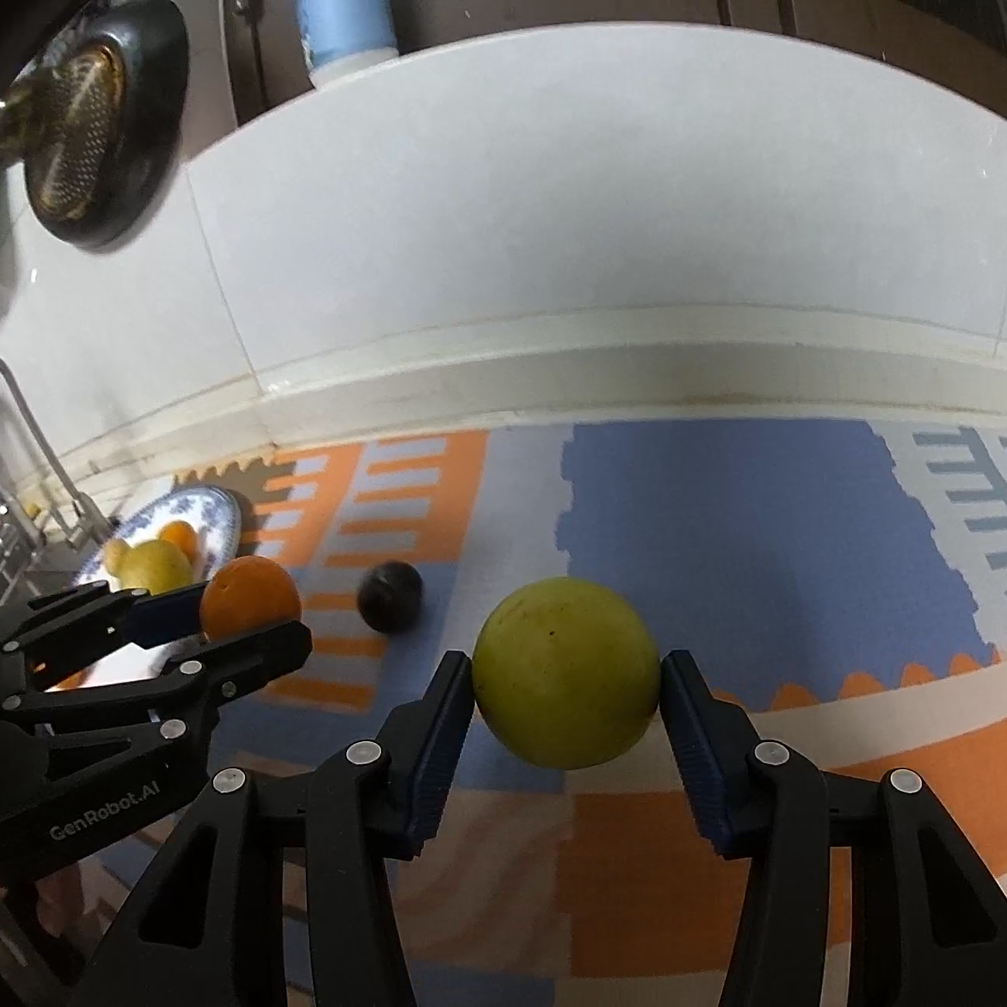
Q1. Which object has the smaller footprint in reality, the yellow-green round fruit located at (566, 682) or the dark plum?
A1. The dark plum

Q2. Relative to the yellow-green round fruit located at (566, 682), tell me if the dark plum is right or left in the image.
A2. Left

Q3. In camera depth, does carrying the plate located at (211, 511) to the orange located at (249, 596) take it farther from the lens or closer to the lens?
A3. Closer

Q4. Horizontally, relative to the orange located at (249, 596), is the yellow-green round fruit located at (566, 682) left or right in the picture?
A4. Right

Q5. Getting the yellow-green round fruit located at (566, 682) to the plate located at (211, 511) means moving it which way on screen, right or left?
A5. Left

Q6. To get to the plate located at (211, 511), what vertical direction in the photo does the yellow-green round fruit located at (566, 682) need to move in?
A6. Up

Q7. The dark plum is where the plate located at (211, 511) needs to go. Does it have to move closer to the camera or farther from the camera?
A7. Closer

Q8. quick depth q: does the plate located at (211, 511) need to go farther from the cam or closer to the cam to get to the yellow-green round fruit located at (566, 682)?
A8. Closer

